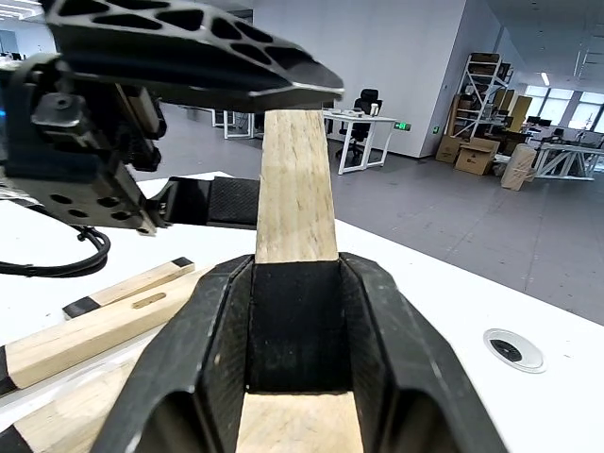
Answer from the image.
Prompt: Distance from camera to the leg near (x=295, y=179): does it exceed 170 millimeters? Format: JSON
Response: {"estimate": false}

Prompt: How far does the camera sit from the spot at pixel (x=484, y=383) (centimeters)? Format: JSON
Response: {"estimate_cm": 26.3}

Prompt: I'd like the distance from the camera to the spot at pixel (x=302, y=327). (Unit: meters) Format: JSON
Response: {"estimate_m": 0.084}

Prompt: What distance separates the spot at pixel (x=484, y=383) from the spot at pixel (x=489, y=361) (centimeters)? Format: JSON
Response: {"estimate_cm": 3.2}

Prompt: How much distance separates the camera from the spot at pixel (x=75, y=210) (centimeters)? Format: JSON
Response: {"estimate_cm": 11.2}

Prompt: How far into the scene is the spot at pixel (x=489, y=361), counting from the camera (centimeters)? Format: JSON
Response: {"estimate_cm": 28.6}

